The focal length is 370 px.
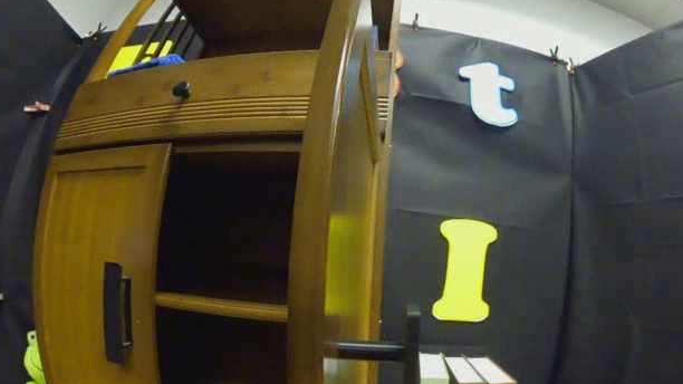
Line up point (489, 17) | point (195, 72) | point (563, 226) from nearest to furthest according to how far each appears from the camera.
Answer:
1. point (195, 72)
2. point (563, 226)
3. point (489, 17)

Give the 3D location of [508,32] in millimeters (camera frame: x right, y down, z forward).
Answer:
(653, -797, 1261)

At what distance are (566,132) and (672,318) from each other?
0.769 meters

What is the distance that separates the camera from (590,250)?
0.840 metres

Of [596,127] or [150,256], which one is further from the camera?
[596,127]

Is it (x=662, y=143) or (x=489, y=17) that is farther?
(x=489, y=17)

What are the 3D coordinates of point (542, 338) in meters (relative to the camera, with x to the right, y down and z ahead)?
(0.600, 0.493, 0.863)

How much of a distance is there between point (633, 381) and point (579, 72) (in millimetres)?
1181

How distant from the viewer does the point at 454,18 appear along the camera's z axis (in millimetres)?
1295

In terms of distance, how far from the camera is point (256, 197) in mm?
761

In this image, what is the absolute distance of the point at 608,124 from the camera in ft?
2.846

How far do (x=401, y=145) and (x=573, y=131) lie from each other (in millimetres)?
621

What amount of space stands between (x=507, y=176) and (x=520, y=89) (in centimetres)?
38.0

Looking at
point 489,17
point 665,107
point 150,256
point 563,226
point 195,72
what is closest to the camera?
point 150,256

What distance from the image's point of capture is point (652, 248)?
2.053 ft

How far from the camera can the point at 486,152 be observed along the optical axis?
3.304 ft

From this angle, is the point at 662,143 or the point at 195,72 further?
the point at 662,143

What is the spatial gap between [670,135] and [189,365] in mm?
1362

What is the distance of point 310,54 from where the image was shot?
0.471 meters

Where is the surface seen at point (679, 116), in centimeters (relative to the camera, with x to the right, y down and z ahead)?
(83.9, -27.6, 59.7)

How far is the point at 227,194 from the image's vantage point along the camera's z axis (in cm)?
76.5

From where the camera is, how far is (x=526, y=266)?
92.4 cm

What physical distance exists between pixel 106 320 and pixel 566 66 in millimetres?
1577
